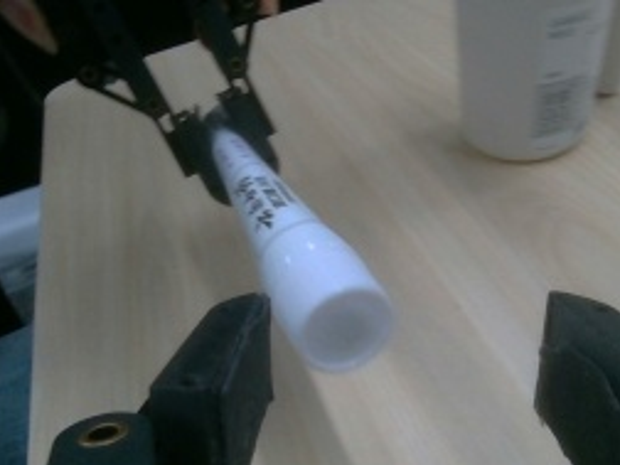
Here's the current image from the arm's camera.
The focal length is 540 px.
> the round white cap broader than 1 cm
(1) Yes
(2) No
1
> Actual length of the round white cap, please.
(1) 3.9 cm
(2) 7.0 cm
1
